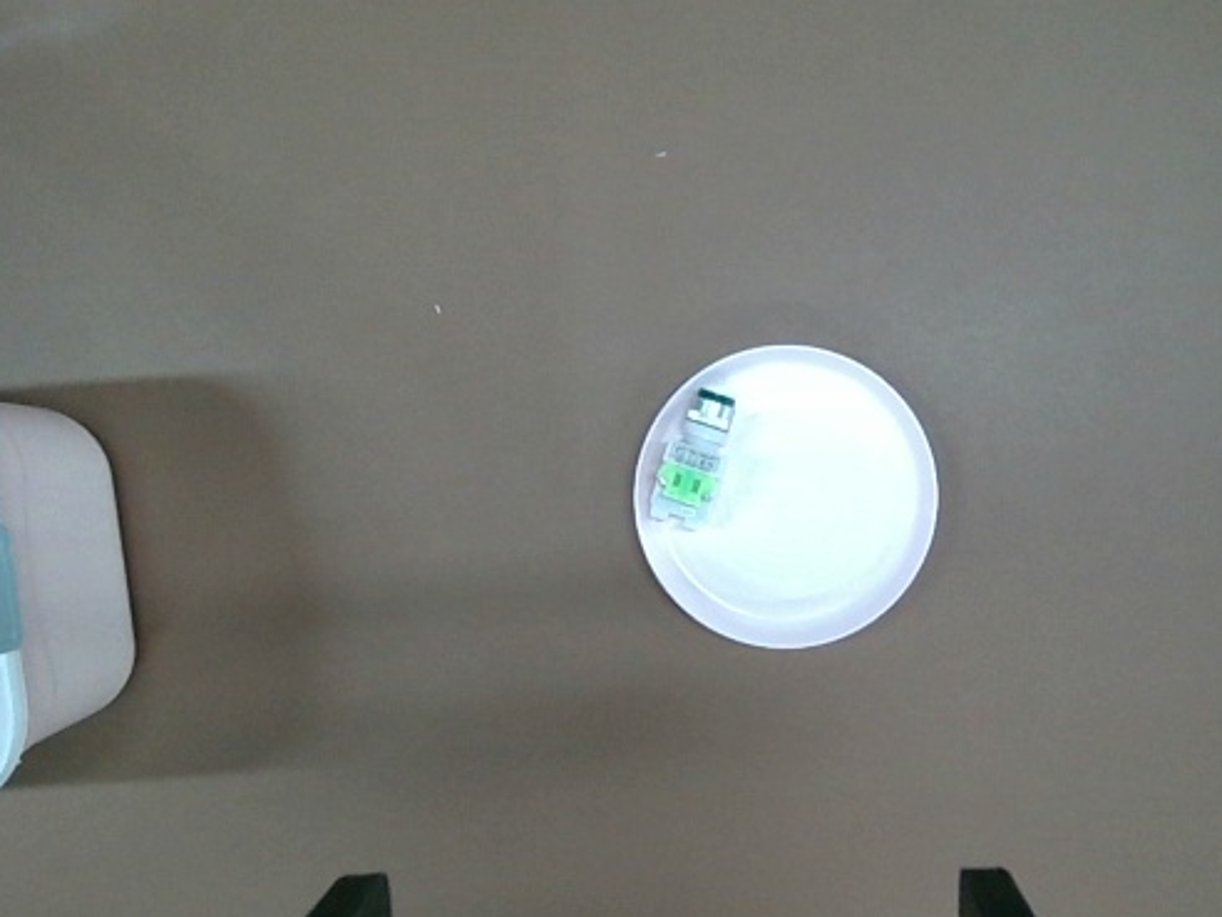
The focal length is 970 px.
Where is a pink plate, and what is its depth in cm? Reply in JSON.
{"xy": [788, 500], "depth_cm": 60.0}
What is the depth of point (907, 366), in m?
0.592
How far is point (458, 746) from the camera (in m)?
0.621
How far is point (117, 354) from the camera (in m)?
0.602
